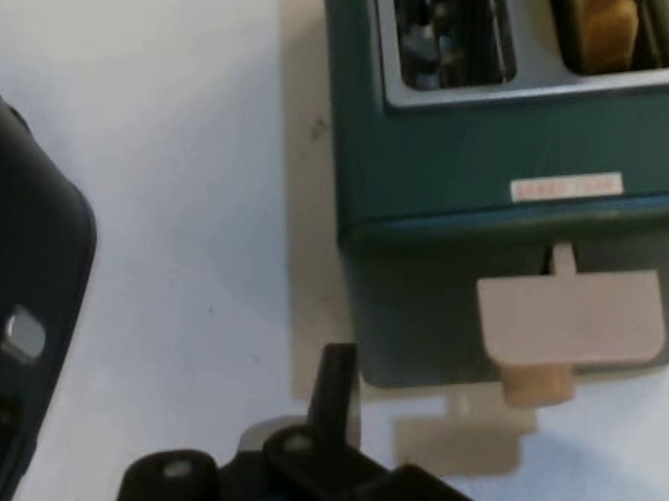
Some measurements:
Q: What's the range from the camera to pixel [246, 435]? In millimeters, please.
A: ~411 mm.
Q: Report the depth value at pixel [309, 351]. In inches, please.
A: ~16.7 in.
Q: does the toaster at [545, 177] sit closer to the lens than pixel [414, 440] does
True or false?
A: True.
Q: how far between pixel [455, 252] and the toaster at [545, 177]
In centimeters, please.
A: ~3.3 cm.
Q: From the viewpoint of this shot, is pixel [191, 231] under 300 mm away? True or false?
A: False.
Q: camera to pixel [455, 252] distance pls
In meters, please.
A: ~0.264 m.
